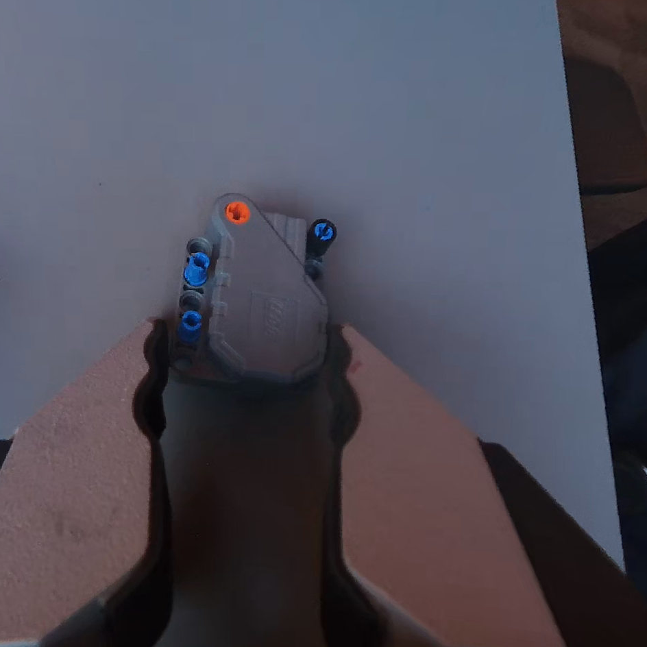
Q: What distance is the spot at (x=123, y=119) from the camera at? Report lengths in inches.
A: about 6.7 inches
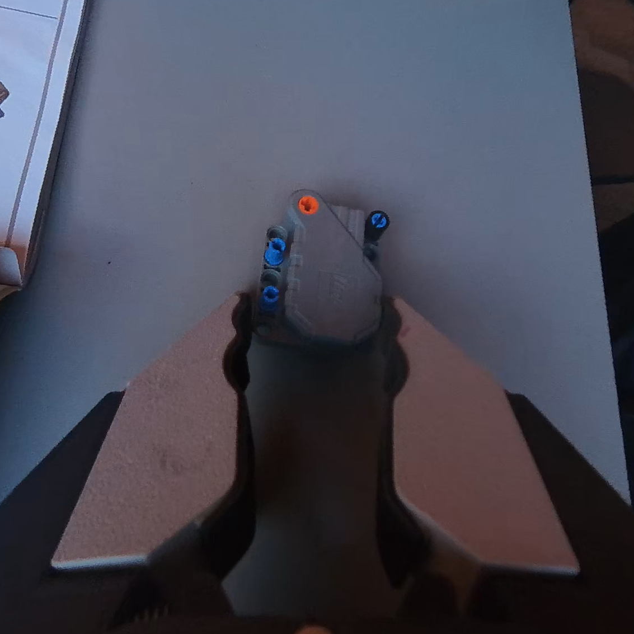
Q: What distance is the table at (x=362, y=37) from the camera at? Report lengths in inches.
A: about 8.3 inches
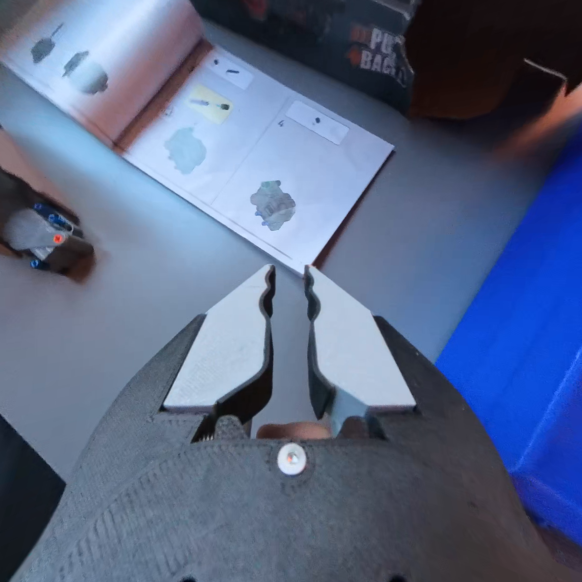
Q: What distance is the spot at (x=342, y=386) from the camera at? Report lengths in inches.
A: about 2.7 inches
